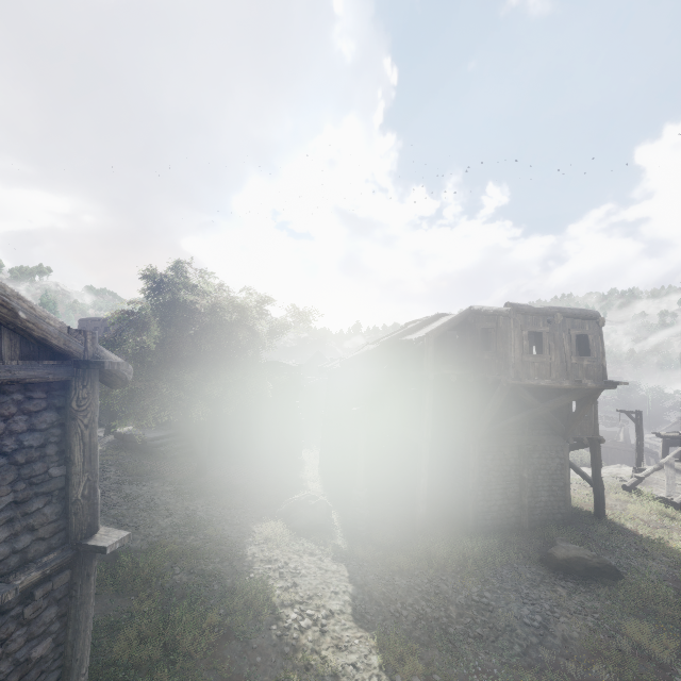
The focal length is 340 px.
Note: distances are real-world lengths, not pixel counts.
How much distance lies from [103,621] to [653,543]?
19118 millimetres

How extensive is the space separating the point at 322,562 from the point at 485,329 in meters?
11.2

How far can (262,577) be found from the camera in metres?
9.24

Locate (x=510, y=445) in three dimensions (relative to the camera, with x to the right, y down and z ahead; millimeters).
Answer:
(7613, 4701, 15273)

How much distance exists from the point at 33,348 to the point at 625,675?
1397cm

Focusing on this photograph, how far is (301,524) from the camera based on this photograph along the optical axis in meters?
13.3

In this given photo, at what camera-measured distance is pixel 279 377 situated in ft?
75.0

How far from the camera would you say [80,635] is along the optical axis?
554cm

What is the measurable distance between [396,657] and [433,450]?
10517 mm

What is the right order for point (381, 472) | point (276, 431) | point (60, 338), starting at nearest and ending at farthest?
point (60, 338) < point (381, 472) < point (276, 431)

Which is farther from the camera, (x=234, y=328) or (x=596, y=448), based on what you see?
(x=596, y=448)

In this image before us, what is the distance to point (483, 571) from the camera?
11.7 meters

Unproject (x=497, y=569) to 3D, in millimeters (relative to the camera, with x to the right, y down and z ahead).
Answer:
(5481, 8008, 11891)

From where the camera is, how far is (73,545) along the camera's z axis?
213 inches

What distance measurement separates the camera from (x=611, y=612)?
9.93m

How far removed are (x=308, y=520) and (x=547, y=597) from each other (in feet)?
27.1

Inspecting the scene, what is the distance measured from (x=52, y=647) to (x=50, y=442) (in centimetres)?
315

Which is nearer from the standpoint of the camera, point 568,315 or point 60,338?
point 60,338

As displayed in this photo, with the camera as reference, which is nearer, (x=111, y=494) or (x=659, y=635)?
(x=659, y=635)

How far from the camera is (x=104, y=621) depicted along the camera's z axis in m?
8.00

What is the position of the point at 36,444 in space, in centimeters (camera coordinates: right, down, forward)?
(-446, 152, 500)

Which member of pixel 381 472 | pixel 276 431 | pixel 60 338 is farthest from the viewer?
pixel 276 431

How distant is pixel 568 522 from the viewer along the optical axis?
15672 mm
